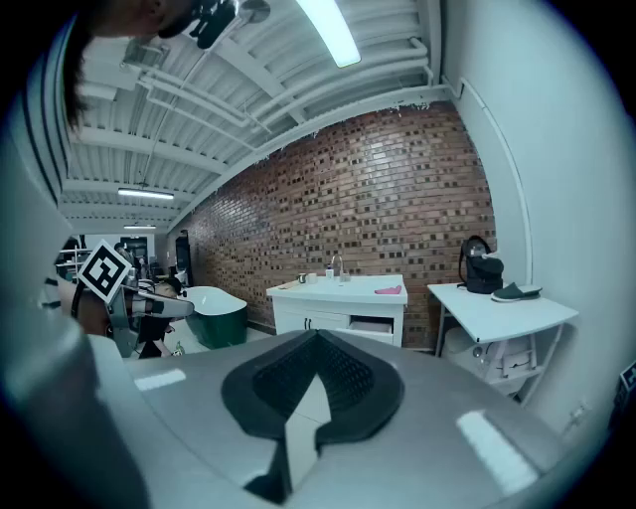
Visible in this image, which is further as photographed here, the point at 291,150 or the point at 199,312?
the point at 291,150

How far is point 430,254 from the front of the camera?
1072 mm

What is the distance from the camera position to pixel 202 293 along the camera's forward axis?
1973 mm

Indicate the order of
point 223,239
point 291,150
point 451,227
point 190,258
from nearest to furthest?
1. point 451,227
2. point 291,150
3. point 223,239
4. point 190,258

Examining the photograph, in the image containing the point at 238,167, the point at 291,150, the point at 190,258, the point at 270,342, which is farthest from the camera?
the point at 190,258

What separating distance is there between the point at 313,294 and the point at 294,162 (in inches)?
59.35

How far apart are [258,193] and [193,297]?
6.018 ft

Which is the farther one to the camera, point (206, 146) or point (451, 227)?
point (206, 146)

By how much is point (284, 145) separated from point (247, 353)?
85.88 inches

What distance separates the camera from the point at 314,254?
5.043 ft

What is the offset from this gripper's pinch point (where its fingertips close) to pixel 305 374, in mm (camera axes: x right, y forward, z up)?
(-2, -19, -28)

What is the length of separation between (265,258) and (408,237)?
1601 mm

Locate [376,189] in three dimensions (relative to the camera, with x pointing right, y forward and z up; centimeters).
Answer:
(51.0, 123.7, 59.5)

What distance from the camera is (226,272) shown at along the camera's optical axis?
2.279m

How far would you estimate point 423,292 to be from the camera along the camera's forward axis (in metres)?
1.107

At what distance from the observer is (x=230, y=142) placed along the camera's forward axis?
1.801m

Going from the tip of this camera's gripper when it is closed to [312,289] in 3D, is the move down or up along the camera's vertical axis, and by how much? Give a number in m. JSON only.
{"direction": "down", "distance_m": 0.213}

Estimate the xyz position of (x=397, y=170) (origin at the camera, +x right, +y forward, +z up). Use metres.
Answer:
(0.689, 1.142, 0.756)

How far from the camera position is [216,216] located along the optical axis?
93.59 inches

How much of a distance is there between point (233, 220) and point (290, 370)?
2529 millimetres

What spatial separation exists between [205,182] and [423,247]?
3959 millimetres

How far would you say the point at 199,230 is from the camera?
2735 millimetres

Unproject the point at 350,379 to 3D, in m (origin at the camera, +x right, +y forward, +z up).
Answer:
(0.018, 0.072, -0.072)

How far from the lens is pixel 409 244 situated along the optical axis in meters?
1.145

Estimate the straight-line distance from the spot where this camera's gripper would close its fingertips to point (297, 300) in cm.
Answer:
103.3

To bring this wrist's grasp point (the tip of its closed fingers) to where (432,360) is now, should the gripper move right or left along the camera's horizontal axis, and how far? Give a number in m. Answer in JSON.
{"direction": "right", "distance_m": 0.068}

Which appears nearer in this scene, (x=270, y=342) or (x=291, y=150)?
(x=270, y=342)
